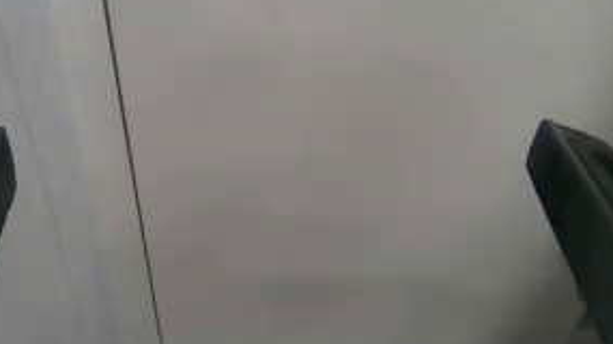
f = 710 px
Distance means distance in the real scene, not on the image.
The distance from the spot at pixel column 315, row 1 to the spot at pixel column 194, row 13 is 2.8 inches.
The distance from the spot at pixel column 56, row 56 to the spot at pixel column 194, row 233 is 7.7 inches.
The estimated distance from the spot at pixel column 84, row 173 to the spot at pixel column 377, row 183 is 8.5 inches.
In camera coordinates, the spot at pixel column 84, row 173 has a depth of 19.6 inches.
